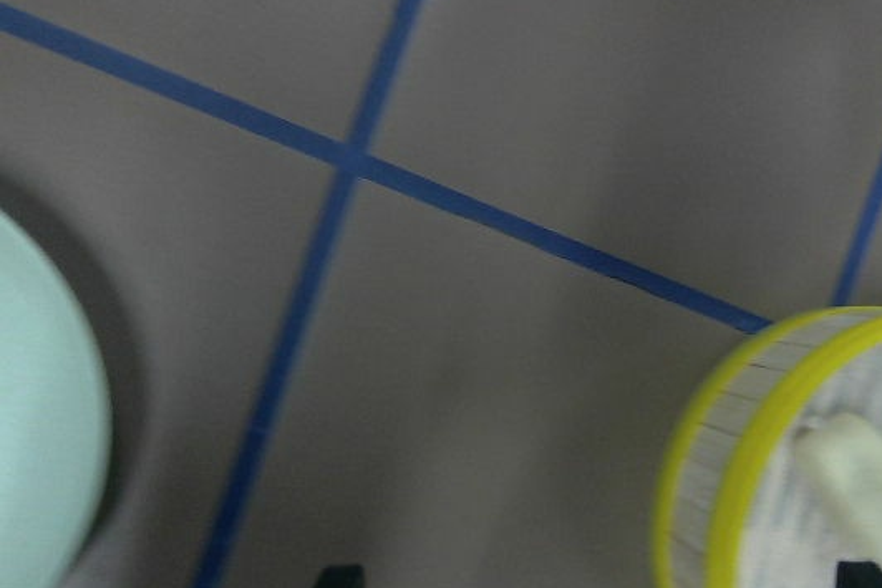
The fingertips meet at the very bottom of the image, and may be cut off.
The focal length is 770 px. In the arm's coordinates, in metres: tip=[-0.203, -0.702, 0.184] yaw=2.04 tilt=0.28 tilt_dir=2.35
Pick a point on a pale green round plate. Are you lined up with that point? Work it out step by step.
Pale green round plate: pixel (53, 378)
Going straight down, the gripper lands at: (452, 429)
Offset right in the picture ≈ -0.150 m
Offset up in the picture ≈ 0.030 m
Picture right, in the arm's axes = (cos(yaw), sin(yaw)) = (cos(2.04), sin(2.04)) = (-0.452, 0.892)
Picture up, in the arm's axes = (-sin(yaw), cos(yaw)) = (-0.892, -0.452)
Move = offset right × picture right + offset up × picture up = -0.150 × (-0.452, 0.892) + 0.030 × (-0.892, -0.452) = (0.041, -0.147) m
New position = tip + move = (-0.203, -0.702) + (0.041, -0.147) = (-0.162, -0.849) m
Distance to move = √(0.041² + (-0.147)²) = 0.153 m
Lined up (within 0.02 m)? 0.153 ≥ 0.02, so no
